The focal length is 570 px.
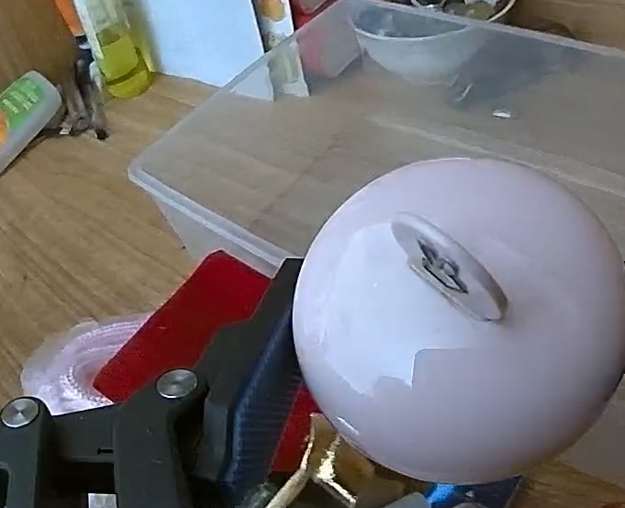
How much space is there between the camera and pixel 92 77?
1.464 ft

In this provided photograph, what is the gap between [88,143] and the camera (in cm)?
39.6

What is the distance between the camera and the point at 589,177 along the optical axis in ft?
0.85

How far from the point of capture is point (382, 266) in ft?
0.31

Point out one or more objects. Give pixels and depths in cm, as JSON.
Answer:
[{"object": "glossy pink round case", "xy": [460, 315], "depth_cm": 8.7}]

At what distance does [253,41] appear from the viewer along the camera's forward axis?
34.2cm

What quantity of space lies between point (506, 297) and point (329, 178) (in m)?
0.23

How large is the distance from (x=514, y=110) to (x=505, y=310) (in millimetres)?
227

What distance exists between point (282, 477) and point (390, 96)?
24.4cm

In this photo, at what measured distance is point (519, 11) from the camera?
1.110ft

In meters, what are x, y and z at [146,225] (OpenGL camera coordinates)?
(-0.098, 0.013, -0.324)

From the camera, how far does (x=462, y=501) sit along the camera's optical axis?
17.9 centimetres

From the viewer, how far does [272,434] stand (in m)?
0.09

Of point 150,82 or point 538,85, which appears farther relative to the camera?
point 150,82

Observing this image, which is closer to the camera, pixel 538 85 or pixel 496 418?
pixel 496 418

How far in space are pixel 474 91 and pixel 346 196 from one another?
0.300 feet

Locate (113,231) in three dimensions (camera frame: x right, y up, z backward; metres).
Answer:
(-0.120, 0.008, -0.327)

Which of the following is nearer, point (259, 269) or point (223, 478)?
point (223, 478)
